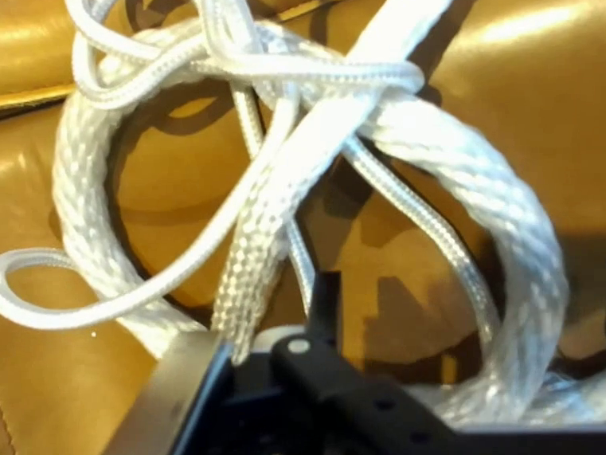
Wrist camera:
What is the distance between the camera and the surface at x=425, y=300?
7.9 in
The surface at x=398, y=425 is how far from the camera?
3.4 in
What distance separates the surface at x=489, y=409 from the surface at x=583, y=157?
3.4 in
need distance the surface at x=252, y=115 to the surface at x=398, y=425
5.3 in
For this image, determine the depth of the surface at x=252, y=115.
7.8 in
